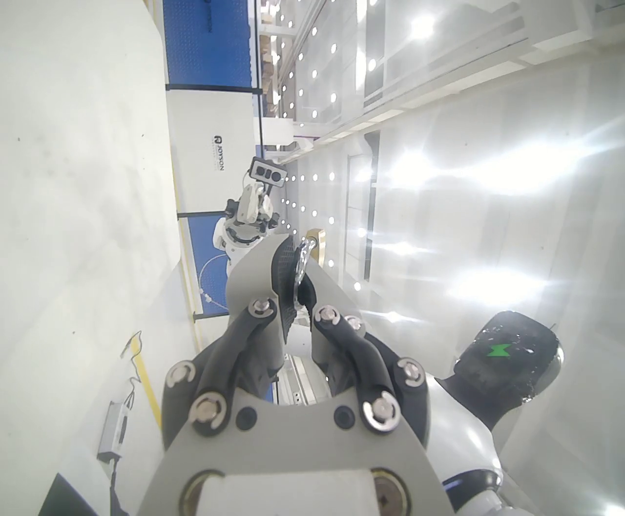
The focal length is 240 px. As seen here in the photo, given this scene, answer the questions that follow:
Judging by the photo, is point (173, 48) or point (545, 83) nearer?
point (173, 48)

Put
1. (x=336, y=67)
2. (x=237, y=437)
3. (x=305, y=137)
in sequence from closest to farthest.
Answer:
(x=237, y=437), (x=336, y=67), (x=305, y=137)

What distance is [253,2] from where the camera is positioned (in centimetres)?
235.3

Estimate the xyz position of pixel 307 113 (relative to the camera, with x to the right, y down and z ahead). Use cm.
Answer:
(11.3, -412.0, 656.1)

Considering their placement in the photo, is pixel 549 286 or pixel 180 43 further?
pixel 549 286

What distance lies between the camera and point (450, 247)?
13.830 ft

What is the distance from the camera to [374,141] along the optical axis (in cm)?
522.3

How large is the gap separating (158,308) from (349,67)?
19.241 ft

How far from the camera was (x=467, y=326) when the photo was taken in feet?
13.54

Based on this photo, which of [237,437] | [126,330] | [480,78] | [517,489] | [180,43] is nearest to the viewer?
[237,437]

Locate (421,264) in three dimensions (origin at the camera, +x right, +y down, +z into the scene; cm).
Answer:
(236.9, 13.6, 466.2)

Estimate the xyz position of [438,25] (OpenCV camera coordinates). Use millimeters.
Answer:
(2101, -3616, 3317)

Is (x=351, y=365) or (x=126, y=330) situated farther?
(x=126, y=330)

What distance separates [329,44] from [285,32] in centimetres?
139.2

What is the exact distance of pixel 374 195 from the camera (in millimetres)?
5432

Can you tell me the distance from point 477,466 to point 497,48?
16.533 ft

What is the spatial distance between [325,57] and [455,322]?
662.6 cm

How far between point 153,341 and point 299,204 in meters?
6.50

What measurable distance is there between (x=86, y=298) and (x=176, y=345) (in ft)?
8.96

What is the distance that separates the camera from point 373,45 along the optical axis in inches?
172.01

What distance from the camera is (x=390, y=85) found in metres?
4.33

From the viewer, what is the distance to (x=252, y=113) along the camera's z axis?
2710 mm

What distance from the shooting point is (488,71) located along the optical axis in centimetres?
330.6
